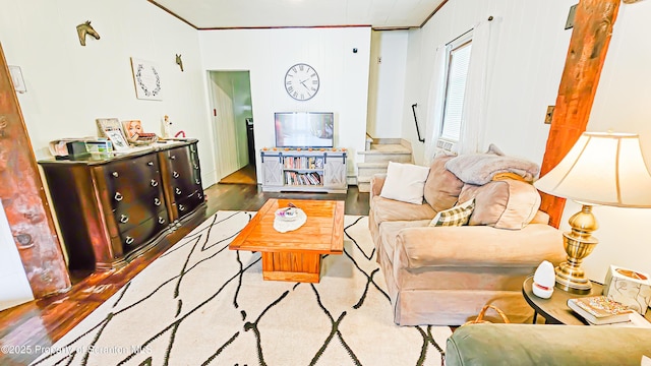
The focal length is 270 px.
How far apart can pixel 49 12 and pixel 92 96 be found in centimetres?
64

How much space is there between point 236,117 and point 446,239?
504 centimetres

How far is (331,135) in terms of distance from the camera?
422 cm

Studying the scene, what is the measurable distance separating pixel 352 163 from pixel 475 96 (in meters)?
2.38

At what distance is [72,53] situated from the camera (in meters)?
2.24

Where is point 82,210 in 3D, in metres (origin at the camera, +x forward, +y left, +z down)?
(2.04, 1.85, 0.21)

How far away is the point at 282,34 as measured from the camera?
4.18 metres

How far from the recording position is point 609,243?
138cm

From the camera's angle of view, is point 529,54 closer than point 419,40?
Yes

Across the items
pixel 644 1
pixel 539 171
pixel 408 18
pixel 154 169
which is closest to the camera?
pixel 644 1

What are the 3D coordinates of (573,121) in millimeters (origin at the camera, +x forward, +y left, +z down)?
(1519, -1405, -349)

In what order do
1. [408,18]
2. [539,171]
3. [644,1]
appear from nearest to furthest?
[644,1]
[539,171]
[408,18]

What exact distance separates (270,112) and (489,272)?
3.90 meters

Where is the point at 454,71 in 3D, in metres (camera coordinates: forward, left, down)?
(3.28, -1.58, -1.36)

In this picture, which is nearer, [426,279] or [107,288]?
[426,279]

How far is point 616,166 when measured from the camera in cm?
102

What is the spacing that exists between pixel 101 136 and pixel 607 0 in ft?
12.2

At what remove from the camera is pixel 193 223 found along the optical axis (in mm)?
3076

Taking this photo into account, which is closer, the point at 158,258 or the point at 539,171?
the point at 539,171

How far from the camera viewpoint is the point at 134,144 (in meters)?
2.74

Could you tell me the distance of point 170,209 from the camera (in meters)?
2.88

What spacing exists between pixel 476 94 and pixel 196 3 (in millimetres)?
3368

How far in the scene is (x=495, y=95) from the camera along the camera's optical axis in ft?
7.53
